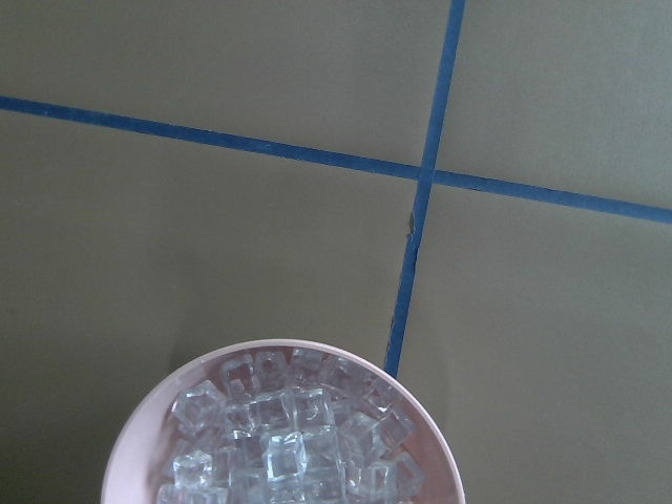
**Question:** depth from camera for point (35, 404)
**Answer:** ~37.3 centimetres

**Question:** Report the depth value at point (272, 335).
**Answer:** ~36.4 centimetres

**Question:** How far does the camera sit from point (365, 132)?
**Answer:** ~35.9 centimetres

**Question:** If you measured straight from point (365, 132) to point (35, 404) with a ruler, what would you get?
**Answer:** ~32.7 centimetres

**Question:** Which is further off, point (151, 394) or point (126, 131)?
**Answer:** point (126, 131)

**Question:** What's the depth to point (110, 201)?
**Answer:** ~36.8 centimetres

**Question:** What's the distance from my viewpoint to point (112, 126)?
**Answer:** ~36.7 centimetres

